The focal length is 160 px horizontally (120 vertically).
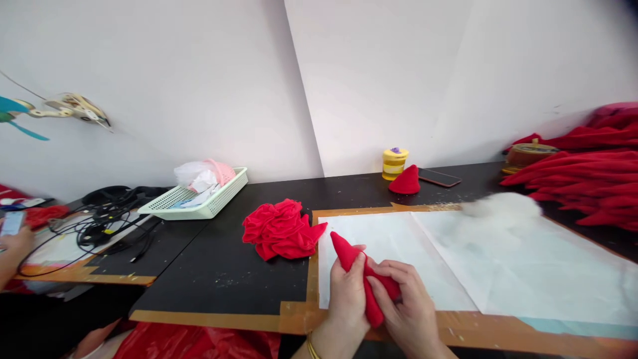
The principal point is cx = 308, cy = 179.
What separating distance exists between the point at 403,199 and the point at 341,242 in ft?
1.14

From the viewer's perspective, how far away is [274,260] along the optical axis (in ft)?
1.26

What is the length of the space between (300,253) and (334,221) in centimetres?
15.3

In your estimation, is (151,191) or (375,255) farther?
(151,191)

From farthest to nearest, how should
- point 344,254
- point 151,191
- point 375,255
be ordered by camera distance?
point 151,191 → point 375,255 → point 344,254

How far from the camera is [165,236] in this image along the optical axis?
1.798 feet

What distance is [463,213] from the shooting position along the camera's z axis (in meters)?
0.39

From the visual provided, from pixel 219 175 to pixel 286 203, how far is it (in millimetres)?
388

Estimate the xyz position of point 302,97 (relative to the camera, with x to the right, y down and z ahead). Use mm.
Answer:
(-19, -358, 514)

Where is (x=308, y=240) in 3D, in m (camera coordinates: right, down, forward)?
(0.000, 0.193, 0.372)

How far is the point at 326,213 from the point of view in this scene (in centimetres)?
50.1

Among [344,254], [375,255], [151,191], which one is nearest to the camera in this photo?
[344,254]

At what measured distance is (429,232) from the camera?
1.247ft

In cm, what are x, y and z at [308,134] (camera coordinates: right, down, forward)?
(0.0, -22.8, 60.5)

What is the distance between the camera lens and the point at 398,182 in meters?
0.52

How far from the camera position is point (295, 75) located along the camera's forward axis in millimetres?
474

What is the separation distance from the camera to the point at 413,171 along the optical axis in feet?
1.55

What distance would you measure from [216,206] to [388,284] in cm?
58.7

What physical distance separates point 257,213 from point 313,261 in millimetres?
202

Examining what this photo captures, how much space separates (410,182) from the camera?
50.1 centimetres

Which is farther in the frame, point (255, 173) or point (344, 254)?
point (255, 173)

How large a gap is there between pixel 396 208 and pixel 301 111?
52.8 centimetres
